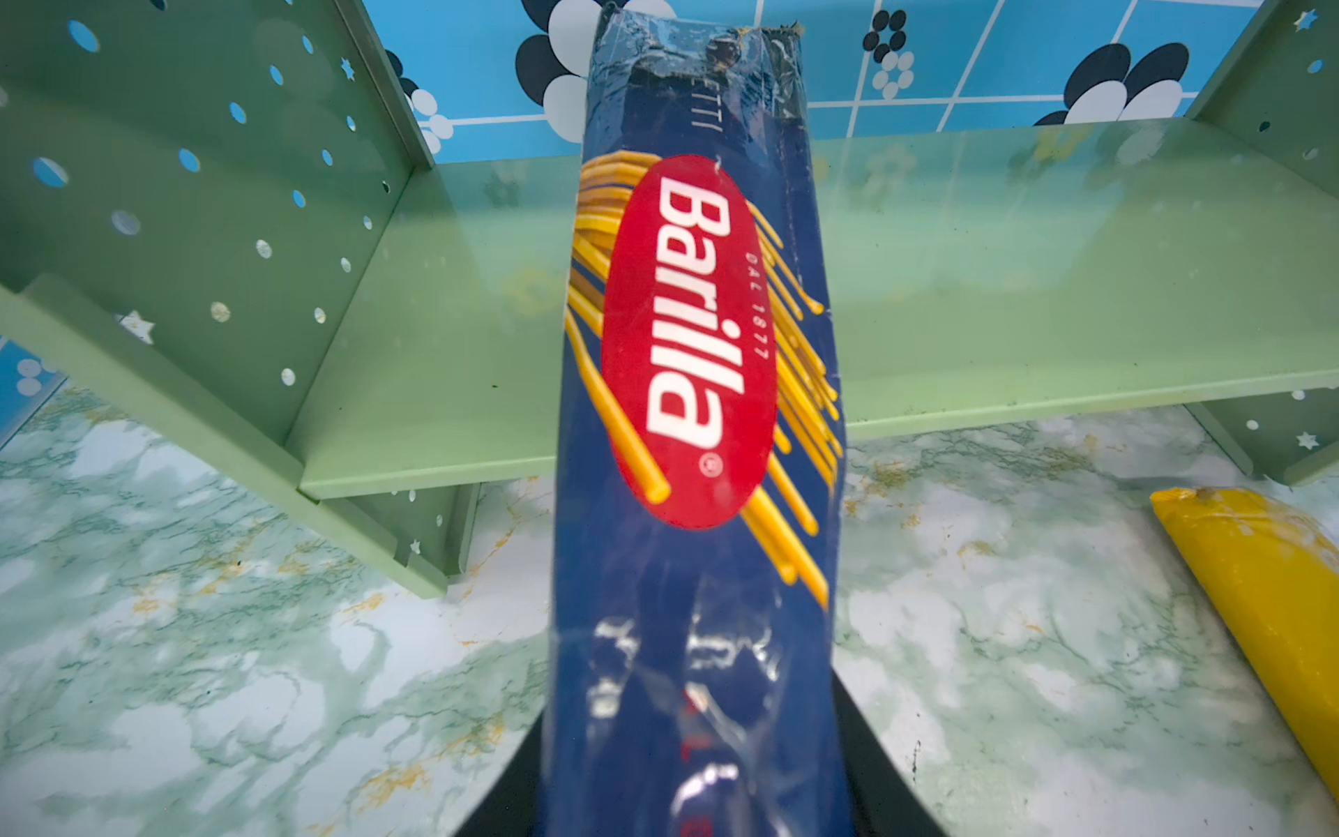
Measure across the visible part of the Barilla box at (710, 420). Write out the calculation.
Actual size: about 5.2 cm
Edges: (561, 420), (842, 420)
Apparent size = 842 - 561 = 281 px
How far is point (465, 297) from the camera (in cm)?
20.9
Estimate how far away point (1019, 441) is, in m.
0.311
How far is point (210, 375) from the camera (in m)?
0.140
